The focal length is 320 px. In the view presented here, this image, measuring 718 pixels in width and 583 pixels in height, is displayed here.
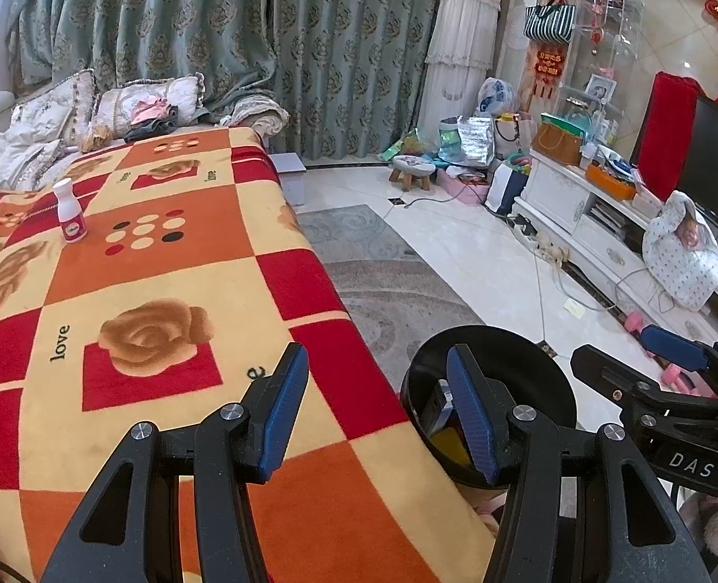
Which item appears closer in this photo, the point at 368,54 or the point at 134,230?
the point at 134,230

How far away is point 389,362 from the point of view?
0.90 metres

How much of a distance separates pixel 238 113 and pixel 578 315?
172.9cm

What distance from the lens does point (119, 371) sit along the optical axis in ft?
0.81

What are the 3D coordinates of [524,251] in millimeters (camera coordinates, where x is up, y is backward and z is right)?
(195, -1473, 842)

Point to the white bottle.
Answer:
(71, 220)

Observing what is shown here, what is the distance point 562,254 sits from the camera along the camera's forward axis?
1.40 m

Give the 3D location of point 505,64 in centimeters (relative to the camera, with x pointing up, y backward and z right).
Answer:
(164.9, -171.9, 105.2)

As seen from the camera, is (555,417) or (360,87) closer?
(555,417)

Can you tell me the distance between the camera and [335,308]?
35.3 cm

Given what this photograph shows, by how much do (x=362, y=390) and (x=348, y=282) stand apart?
0.88 metres

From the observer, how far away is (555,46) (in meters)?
1.26

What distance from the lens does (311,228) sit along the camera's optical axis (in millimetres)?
1396

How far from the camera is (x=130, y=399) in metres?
0.23

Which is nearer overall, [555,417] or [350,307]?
[555,417]

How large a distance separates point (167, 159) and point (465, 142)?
1.72 meters

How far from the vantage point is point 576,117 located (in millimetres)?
1297

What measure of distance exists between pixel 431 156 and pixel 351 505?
211.2 centimetres
